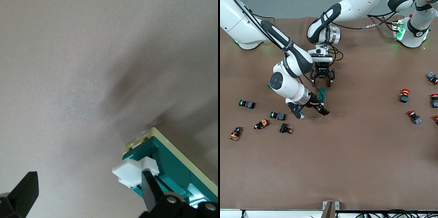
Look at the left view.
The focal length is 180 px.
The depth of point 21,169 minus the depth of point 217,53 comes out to 15.3 cm.
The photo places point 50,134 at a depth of 23.1 cm.
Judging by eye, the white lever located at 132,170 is 15.2 cm from the camera.
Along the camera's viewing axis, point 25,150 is 26.2 cm out.
